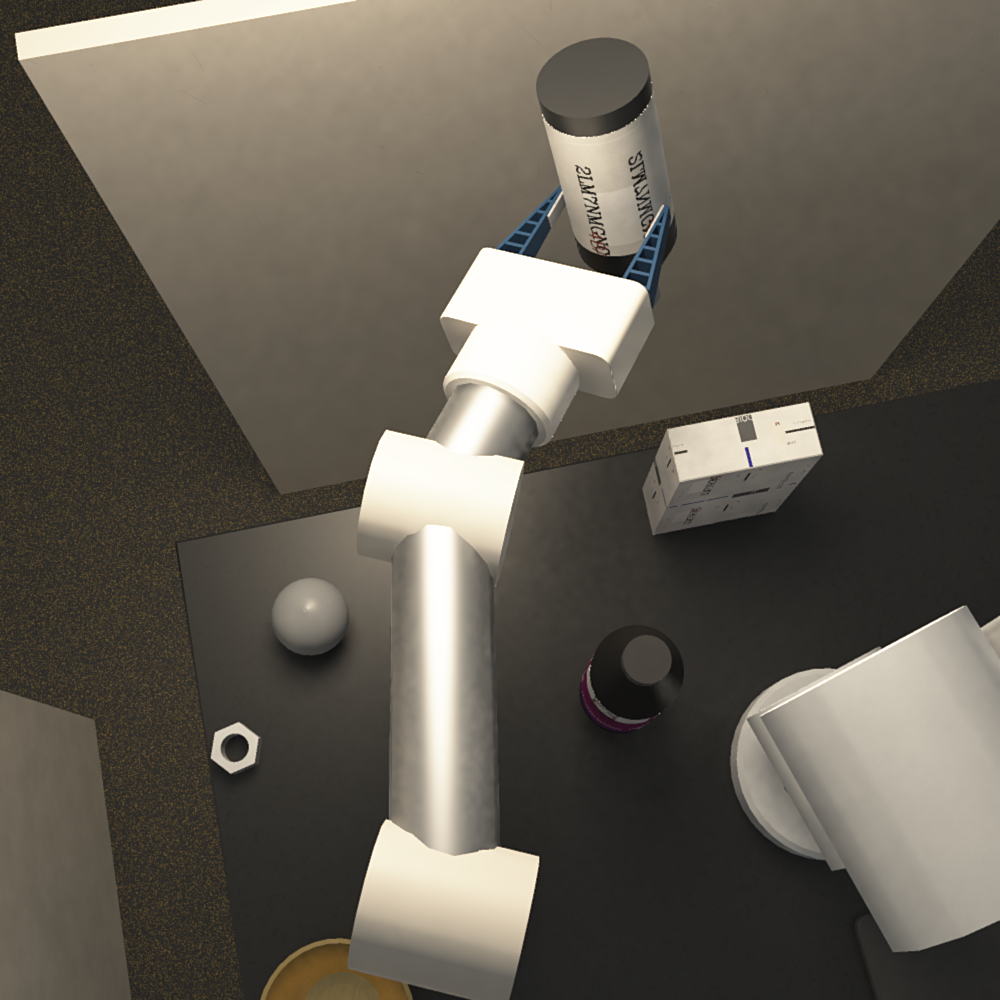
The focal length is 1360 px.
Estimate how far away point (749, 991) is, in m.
0.968
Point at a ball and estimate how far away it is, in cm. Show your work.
Position in the image: (310, 616)
Opposite edges: (271, 616), (348, 616)
Apparent size = 348 - 271 = 77 px
Physical size ≈ 5.5 cm
Depth = focal length * physical size / apparent size = 1360 * 5.5 / 77 = 97.1 cm
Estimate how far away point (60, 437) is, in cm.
201.7
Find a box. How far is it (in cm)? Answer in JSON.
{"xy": [730, 467], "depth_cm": 89.8}
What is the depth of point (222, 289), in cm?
129.0
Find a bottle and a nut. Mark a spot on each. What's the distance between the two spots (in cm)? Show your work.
Bottle: pixel (631, 678), depth ≈ 84.0 cm
Nut: pixel (221, 744), depth ≈ 99.4 cm
Offset in the image plane ≈ 29.2 cm
Depth offset = 99.4 - 84.0 = 15.4 cm
Straight-line distance = sqrt(offset in the image plane^2 + depth offset^2) = sqrt(29.2^2 + 15.4^2) = 33.0 cm
